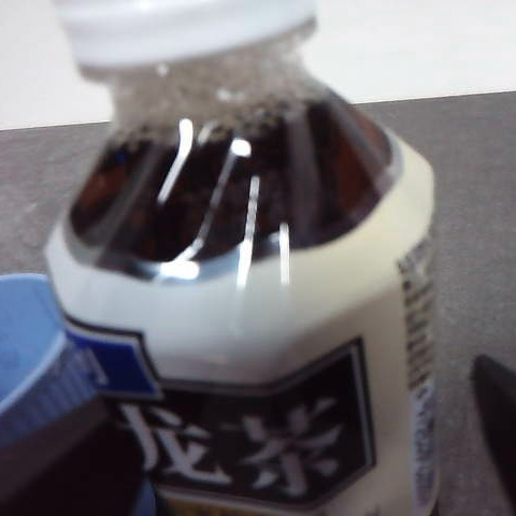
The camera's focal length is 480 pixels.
Question: If image x increased to the left instead, would the x of the bottle located at column 240, row 252 minus the x of the white cap located at column 113, row 32 be negative or positive?
1: positive 2: negative
Answer: 2: negative

Question: Shove the bottle located at column 240, row 252 away from the white cap located at column 113, row 32: does it go right or left in this picture?
1: right 2: left
Answer: 1: right

